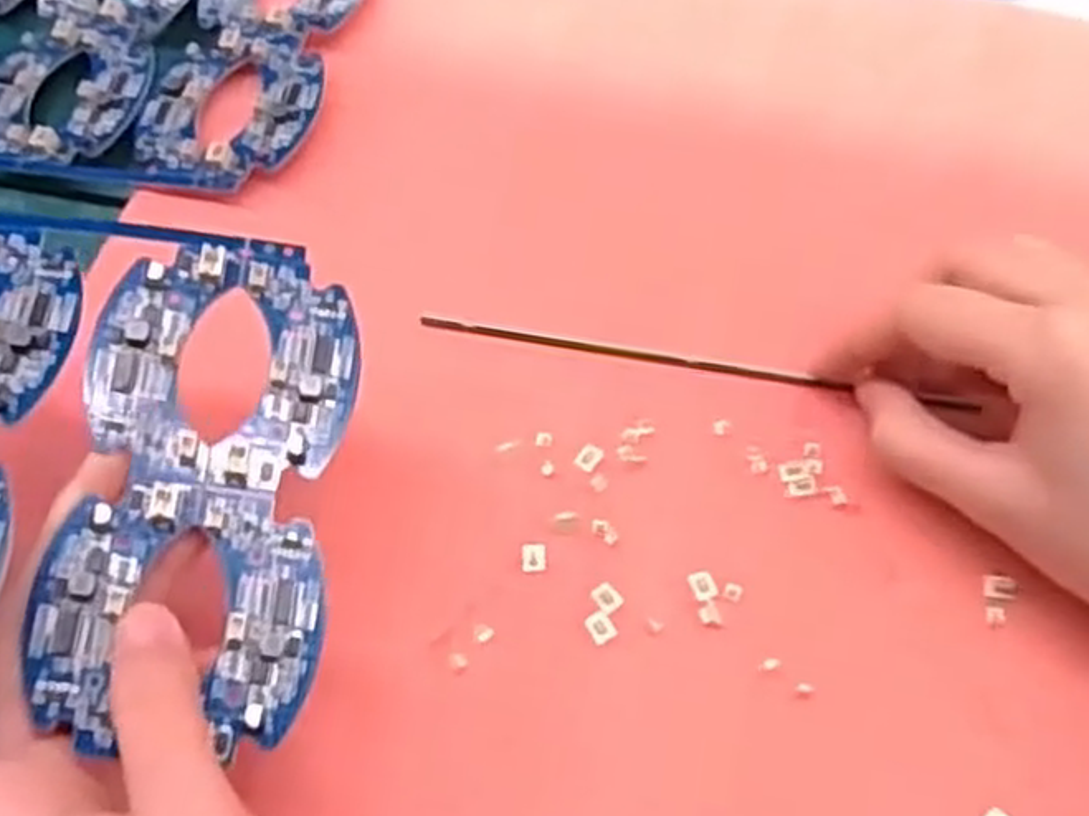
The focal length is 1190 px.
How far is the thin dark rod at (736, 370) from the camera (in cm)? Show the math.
Endpoints: (421, 322), (983, 408)
Real size ≈ 17.5 cm
Apparent size = sqrt((983 - 421)^2 + (408 - 322)^2) = 569 px
Distance = focal length * real size / apparent size = 1190 * 17.5 / 569 = 36.6 cm
